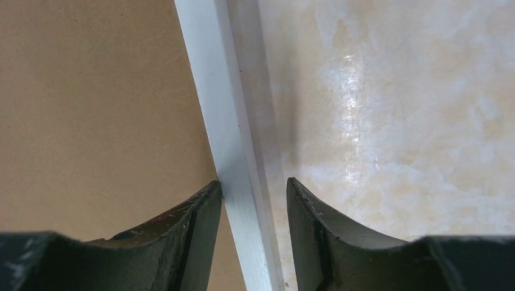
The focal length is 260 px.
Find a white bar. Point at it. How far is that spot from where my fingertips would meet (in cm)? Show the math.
Where the fingertips would meet: pixel (250, 183), depth ≈ 14.9 cm
White bar: pixel (203, 13), depth ≈ 12.3 cm
Forward = object depth − fingertip depth = 12.3 − 14.9 = -2.6 cm
Right of the fingertips ≈ -2.2 cm
Down from the fingertips ≈ -8.3 cm
Total distance = √(forward² + right² + down²) = √((-2.6)² + (-2.2)² + (-8.3)²) = 9.0 cm
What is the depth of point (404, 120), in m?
0.143
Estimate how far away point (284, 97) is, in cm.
14.3
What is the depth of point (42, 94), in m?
0.151
